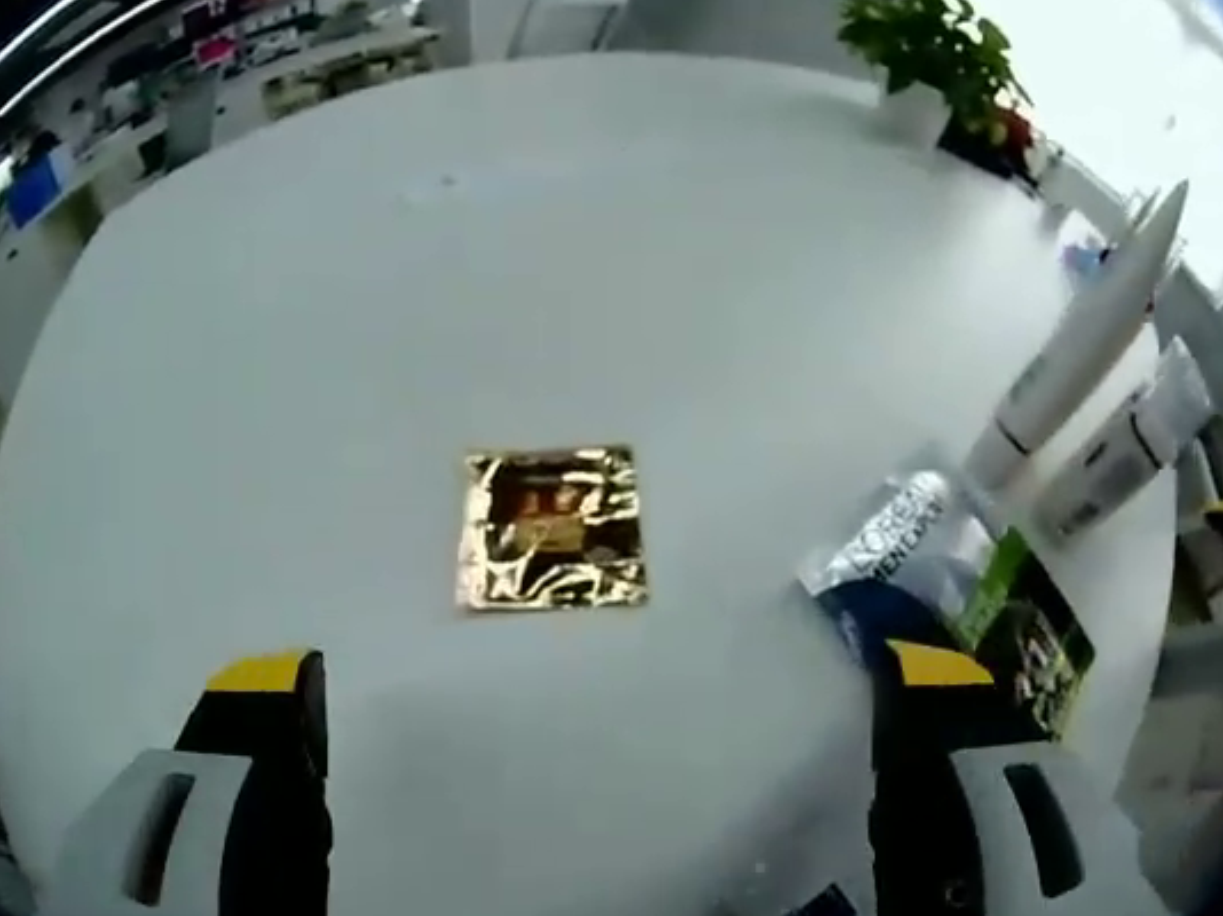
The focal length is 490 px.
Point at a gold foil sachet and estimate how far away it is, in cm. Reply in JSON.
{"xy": [553, 527], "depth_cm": 16.7}
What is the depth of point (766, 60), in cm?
174.3
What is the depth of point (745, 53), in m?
1.794
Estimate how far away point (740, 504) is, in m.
0.174
